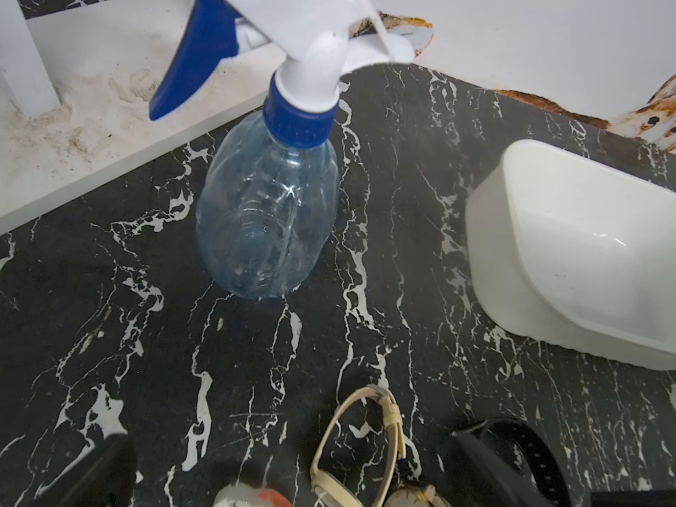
Which vertical adjustment, up or down in the camera picture, aims the jaws straight at the spray bottle near (268, 204)?
Answer: up
From the jaws, how far left or right is the spray bottle near (268, 204)? Use millimeters.
Answer: left 11
Looking at this photo, what's the depth of the spray bottle near (268, 204)? Use millimeters. Number only.
Answer: 155
